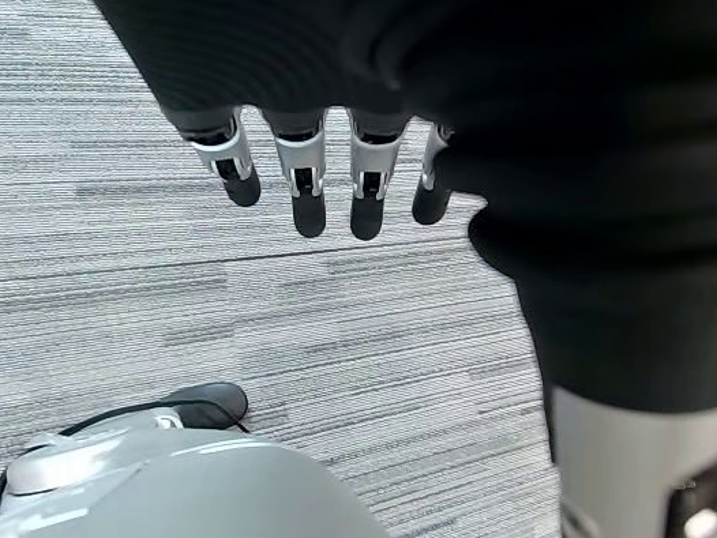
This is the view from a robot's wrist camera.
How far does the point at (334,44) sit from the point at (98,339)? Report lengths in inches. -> Roughly 21.1 in.
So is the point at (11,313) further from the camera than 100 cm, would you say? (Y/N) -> N
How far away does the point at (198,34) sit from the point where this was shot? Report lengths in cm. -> 7.0 cm or so.
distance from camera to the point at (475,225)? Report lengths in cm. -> Approximately 7.1 cm.
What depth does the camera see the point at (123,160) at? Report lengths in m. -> Roughly 0.529 m from the viewpoint.
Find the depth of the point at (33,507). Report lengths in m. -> It's 0.159 m away.
